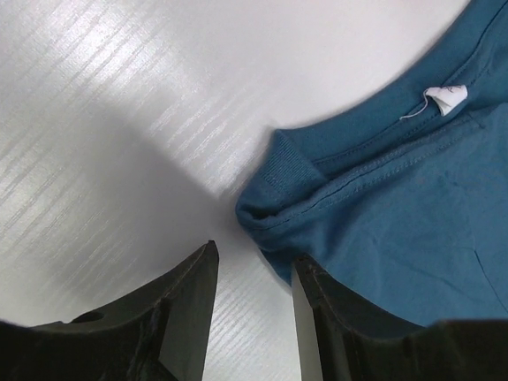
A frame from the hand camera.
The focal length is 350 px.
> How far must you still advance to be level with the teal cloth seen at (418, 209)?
3.9 centimetres
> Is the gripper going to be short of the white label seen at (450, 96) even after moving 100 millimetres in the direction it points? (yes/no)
no
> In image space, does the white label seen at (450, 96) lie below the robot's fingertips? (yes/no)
no
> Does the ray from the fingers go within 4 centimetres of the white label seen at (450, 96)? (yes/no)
no
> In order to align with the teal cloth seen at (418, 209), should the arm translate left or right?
right
